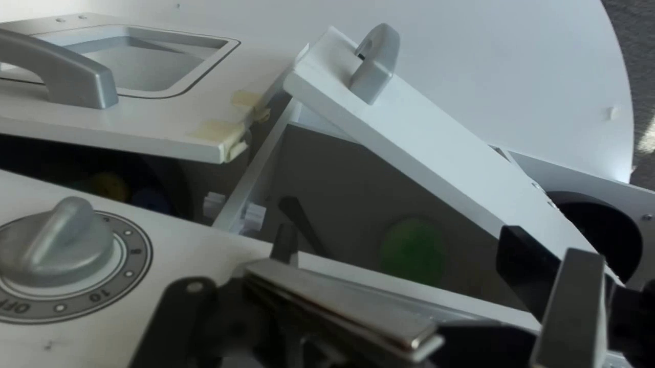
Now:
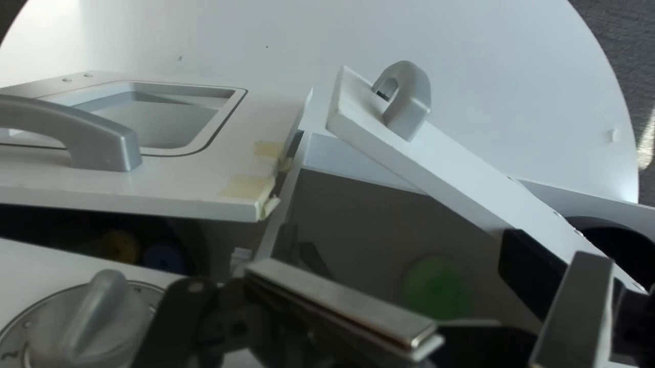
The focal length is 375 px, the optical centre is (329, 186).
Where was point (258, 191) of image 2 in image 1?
[225, 135]
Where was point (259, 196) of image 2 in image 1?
[225, 139]
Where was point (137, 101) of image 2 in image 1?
[130, 47]
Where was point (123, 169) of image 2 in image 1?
[98, 107]
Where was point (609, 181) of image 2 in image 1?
[603, 159]
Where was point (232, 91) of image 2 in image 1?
[225, 41]
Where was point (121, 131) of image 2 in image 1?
[96, 68]
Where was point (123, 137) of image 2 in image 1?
[97, 74]
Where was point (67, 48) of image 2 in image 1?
out of view
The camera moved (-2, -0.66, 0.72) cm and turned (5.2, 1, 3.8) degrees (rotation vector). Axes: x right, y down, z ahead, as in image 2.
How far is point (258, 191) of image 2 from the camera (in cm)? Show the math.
Same point in image 1: (225, 135)
Lens distortion: small
With the camera's turn undone = (225, 135) rotated by (-5.2, -1, -3.8) degrees = (217, 176)
Parallax in x = 217 - 258 = -41 px
Pixels from centre = 217 - 329 = -112 px
Depth = (focal length * move right - pixels from centre * move ahead) / parallax = (375 * (-2) - (-112) * 0.72) / (-41) = (-750 - (-80.64)) / (-41) = -669.36 / (-41) = 16.3 cm
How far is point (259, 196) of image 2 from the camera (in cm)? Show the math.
Same point in image 1: (225, 139)
Lens distortion: small
With the camera's turn undone = (225, 139) rotated by (-5.2, -1, -3.8) degrees = (217, 180)
Parallax in x = 217 - 259 = -42 px
Pixels from centre = 217 - 329 = -112 px
Depth = (focal length * move right - pixels from centre * move ahead) / parallax = (375 * (-2) - (-112) * 0.72) / (-42) = (-750 - (-80.64)) / (-42) = -669.36 / (-42) = 15.9 cm
